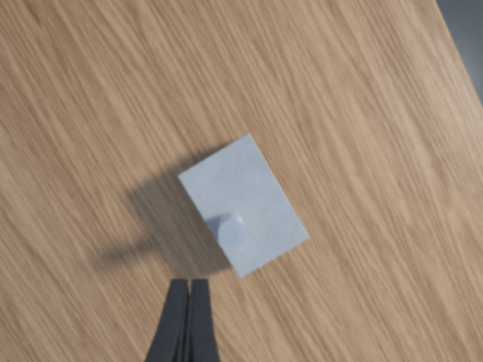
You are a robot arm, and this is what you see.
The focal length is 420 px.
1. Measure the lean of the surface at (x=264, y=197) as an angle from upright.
90 degrees
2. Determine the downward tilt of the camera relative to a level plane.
87 degrees
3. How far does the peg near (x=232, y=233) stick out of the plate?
3 centimeters
